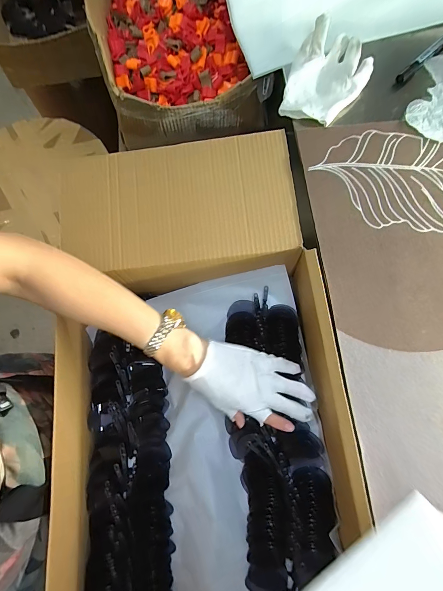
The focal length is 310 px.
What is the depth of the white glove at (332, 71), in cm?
45.4
